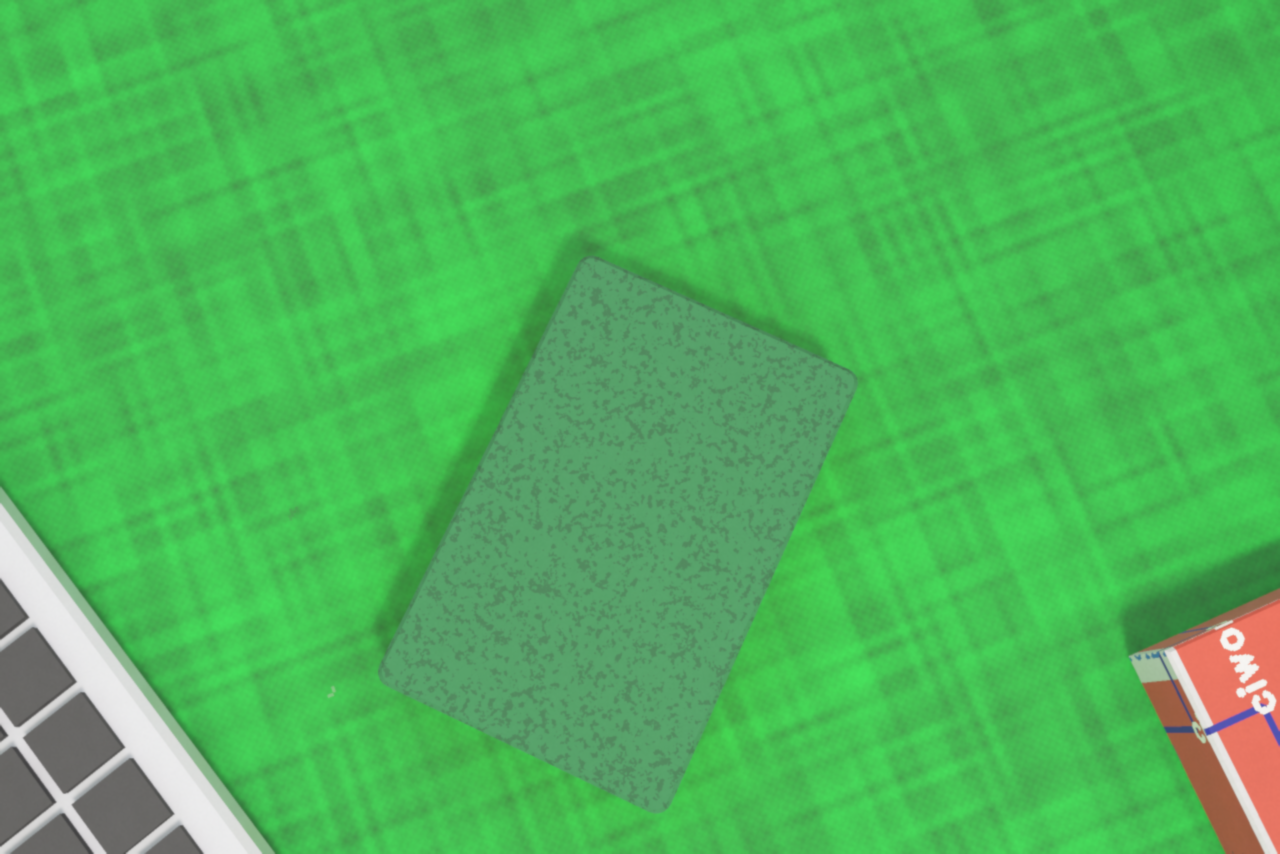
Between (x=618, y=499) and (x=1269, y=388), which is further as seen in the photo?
(x=1269, y=388)

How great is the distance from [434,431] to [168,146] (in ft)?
0.34

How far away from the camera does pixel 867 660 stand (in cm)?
35.9

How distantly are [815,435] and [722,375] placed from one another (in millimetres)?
25

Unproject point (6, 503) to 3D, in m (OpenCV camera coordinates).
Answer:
(-0.151, 0.018, 0.358)

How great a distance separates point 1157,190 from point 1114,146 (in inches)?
0.62

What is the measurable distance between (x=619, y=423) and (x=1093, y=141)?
0.485 feet

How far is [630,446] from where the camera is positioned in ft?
1.12

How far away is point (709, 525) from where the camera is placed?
338mm

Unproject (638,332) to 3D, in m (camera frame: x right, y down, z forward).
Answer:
(0.000, -0.022, 0.347)

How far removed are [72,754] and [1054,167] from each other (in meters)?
0.28

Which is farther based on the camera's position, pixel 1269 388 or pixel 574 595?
pixel 1269 388

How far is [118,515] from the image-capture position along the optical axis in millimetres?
365

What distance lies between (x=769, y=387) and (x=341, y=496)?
10.8cm

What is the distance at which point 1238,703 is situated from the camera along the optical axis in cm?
33.1

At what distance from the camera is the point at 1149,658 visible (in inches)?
13.60

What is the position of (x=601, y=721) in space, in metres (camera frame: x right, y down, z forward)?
(-0.008, 0.065, 0.329)

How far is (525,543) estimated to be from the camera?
33.7 centimetres

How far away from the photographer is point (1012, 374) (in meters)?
0.37

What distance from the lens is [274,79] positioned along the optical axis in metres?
0.39
